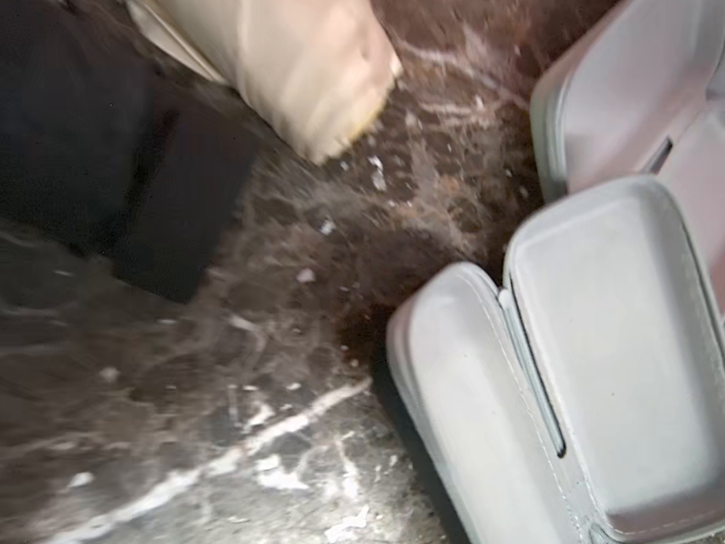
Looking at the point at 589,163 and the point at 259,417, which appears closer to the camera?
the point at 259,417

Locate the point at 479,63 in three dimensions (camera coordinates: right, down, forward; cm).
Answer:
(5.5, -8.9, 21.7)

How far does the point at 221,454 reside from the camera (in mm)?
161

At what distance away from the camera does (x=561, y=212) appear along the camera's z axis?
190 mm

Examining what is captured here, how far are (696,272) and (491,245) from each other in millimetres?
87

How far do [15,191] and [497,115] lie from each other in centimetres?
18.5

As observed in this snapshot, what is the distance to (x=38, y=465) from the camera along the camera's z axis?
14.1 centimetres

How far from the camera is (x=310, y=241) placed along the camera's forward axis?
179 millimetres

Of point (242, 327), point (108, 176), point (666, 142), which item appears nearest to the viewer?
point (108, 176)

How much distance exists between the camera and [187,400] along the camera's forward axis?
159mm

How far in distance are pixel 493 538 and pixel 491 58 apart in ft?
0.692

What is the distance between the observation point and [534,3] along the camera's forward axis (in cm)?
23.3

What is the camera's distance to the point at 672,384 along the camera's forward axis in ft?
0.653

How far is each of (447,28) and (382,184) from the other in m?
0.076

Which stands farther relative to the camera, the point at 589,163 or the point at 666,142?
the point at 666,142

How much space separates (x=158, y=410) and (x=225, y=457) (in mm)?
27

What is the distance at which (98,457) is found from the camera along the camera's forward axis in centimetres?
14.7

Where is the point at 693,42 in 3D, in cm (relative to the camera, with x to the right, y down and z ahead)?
(18.6, -12.0, 25.3)

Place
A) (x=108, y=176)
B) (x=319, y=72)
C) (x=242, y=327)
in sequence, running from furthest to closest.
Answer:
(x=242, y=327) > (x=319, y=72) > (x=108, y=176)

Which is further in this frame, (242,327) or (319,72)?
(242,327)

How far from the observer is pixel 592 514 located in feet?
0.735

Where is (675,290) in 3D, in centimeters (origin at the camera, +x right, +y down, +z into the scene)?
(13.7, 0.8, 18.9)

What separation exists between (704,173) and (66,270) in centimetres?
33.5
